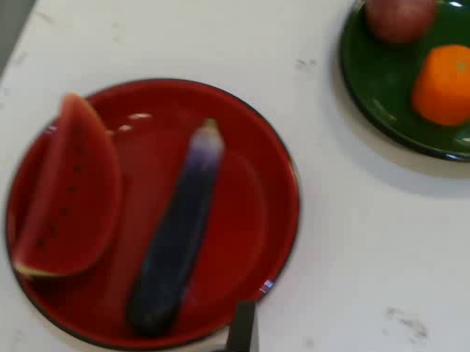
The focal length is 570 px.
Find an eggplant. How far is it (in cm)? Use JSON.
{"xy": [175, 239], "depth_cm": 44.9}
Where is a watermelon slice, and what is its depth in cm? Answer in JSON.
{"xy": [64, 193], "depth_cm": 43.5}
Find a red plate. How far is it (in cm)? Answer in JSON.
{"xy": [257, 169], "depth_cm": 50.5}
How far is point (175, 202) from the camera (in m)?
0.462
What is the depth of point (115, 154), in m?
0.487
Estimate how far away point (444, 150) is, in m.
0.490
